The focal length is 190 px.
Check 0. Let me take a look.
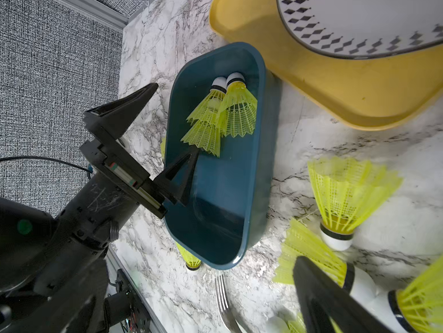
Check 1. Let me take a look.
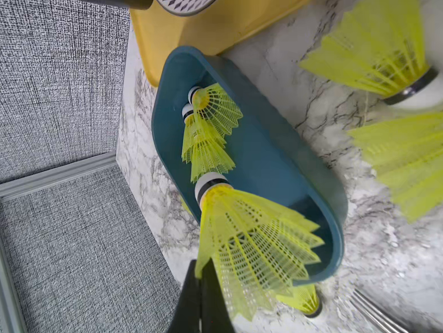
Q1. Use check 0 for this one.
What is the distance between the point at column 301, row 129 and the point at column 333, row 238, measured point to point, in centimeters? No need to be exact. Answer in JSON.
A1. {"estimate_cm": 11}

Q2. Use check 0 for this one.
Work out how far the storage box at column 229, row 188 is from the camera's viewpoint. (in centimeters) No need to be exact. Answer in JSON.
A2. {"estimate_cm": 30}

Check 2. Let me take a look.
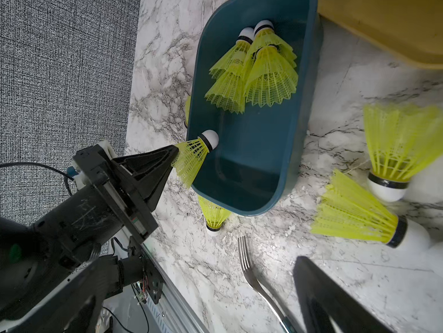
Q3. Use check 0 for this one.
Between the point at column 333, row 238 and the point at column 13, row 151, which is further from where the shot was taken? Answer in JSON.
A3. {"estimate": "point at column 13, row 151"}

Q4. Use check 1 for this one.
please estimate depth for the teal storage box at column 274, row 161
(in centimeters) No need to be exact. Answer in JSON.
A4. {"estimate_cm": 23}

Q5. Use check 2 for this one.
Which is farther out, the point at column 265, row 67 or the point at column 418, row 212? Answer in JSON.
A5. {"estimate": "point at column 265, row 67"}

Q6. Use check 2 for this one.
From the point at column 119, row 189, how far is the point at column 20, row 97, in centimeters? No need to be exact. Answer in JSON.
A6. {"estimate_cm": 58}

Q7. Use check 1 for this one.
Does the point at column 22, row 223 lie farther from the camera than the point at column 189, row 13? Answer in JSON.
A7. {"estimate": true}

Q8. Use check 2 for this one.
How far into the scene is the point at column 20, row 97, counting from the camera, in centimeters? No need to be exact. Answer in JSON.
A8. {"estimate_cm": 48}

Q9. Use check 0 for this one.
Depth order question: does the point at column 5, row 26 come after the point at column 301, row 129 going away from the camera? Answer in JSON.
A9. {"estimate": true}

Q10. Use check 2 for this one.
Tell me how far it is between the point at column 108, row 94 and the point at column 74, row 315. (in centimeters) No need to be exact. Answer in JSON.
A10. {"estimate_cm": 73}

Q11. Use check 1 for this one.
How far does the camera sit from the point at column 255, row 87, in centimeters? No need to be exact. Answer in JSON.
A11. {"estimate_cm": 21}

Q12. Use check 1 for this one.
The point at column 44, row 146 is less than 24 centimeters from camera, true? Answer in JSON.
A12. {"estimate": false}

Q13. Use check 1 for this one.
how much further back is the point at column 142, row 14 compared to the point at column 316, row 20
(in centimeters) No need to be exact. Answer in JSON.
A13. {"estimate_cm": 15}

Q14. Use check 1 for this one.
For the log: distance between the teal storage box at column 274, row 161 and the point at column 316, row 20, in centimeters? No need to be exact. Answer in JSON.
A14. {"estimate_cm": 13}

